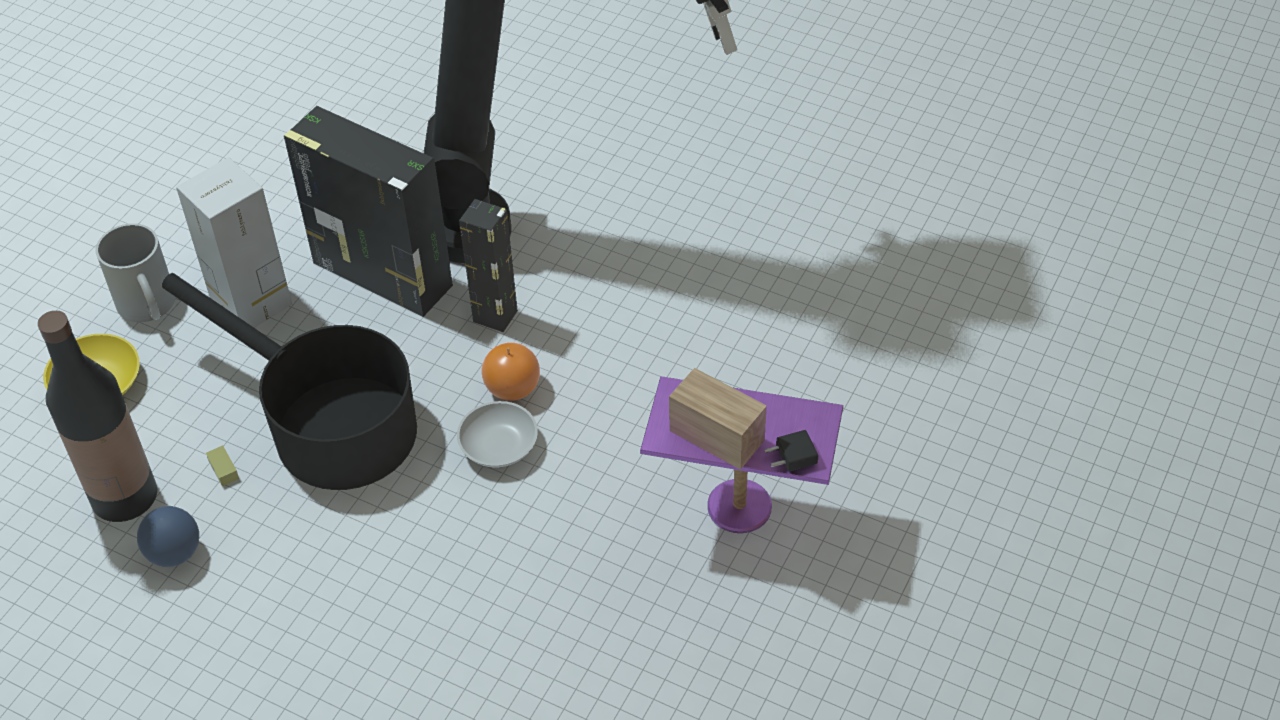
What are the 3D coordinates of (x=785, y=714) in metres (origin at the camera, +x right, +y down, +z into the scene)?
(0.150, 0.366, 1.852)

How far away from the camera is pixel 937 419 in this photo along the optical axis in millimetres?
2094

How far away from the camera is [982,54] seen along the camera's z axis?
250.4 centimetres

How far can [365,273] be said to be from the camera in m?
2.22

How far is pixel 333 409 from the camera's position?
211.6cm

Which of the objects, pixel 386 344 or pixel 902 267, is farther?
pixel 902 267

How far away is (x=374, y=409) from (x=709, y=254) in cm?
47.0

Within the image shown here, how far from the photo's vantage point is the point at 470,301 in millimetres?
2175

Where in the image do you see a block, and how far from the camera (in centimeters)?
(222, 465), 205.1 centimeters

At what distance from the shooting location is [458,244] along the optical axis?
7.357ft

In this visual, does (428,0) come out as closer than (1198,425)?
No

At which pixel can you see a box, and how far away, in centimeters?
(370, 209), 210.8 centimeters

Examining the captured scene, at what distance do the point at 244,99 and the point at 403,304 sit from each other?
1.521 feet

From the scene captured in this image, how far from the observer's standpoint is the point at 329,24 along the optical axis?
2.57 meters

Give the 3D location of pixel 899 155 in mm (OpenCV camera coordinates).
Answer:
(344, -271, 2378)

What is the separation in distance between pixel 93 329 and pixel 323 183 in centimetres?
35.3

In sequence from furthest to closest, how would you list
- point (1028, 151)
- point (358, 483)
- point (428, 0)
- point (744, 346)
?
1. point (428, 0)
2. point (1028, 151)
3. point (744, 346)
4. point (358, 483)

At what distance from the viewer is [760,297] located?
2.22 m

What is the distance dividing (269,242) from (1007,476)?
0.91m
